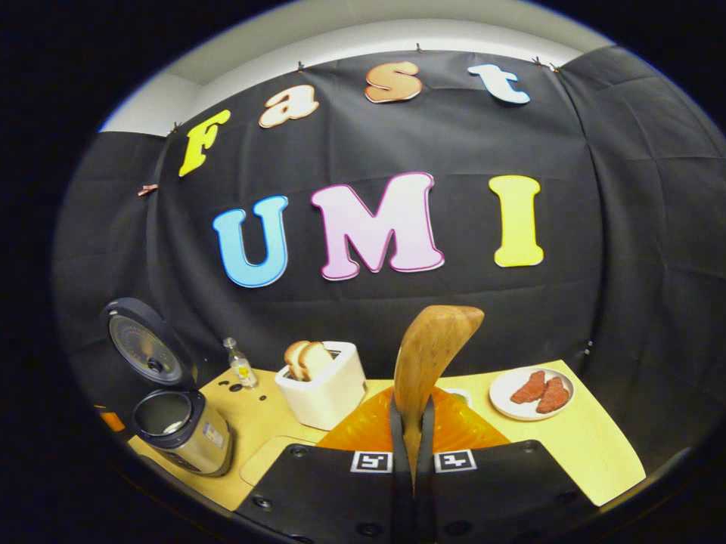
Q1. Compute the depth of the wooden spoon in camera coordinates. (in cm) Just the number.
A1. 9.4

